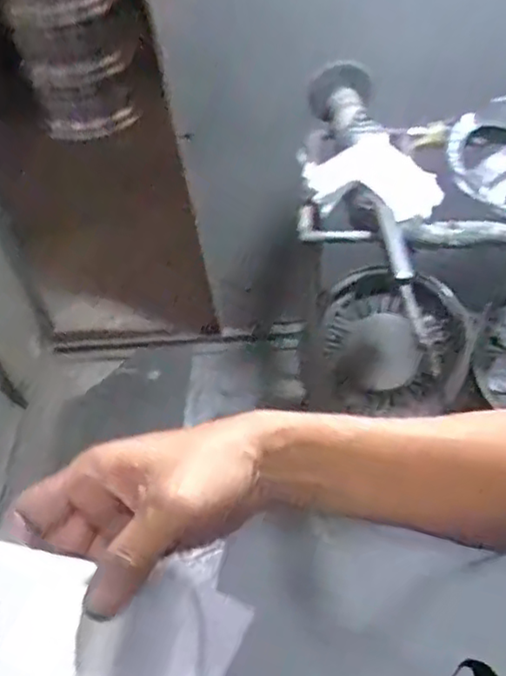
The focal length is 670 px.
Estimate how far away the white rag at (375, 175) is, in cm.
116.3
